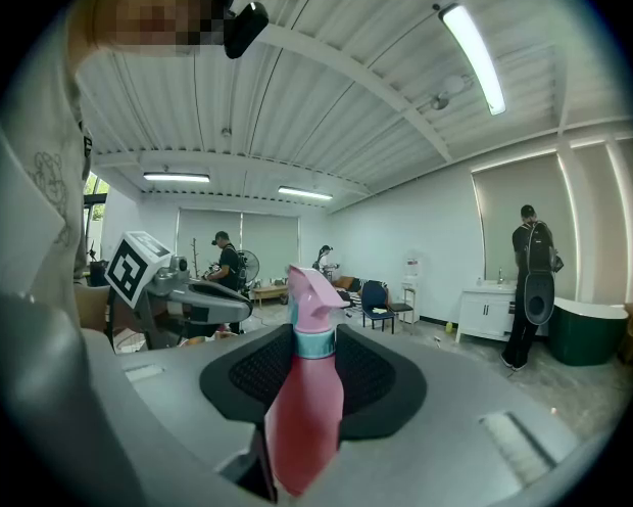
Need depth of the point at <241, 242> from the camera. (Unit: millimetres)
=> 3877 millimetres.
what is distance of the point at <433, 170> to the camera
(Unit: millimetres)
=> 1977 millimetres.
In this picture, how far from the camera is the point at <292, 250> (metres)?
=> 4.471 metres.
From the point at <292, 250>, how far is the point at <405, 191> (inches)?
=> 128.8 inches.
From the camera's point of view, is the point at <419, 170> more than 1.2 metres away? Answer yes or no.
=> Yes.
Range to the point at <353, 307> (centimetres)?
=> 286.9 centimetres.
